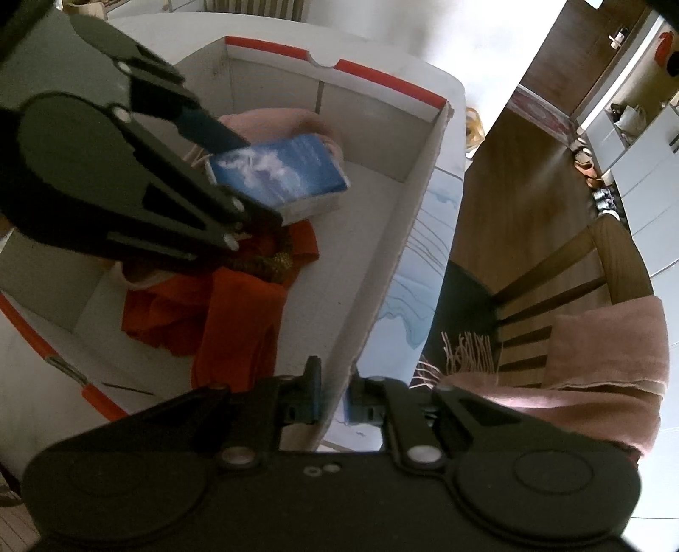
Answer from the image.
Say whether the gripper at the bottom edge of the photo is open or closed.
The gripper at the bottom edge is open, with a gap between its two fingertips.
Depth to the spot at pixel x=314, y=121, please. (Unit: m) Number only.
0.238
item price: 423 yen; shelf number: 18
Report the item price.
The item price is 423 yen.
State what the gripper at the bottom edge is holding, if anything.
It isn't holding anything.
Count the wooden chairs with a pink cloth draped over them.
One chair
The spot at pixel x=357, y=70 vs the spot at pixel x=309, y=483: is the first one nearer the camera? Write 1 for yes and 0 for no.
0
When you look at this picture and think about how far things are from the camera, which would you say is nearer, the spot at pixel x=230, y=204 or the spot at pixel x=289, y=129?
spot at pixel x=230, y=204
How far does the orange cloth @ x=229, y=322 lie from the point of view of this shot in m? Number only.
0.152
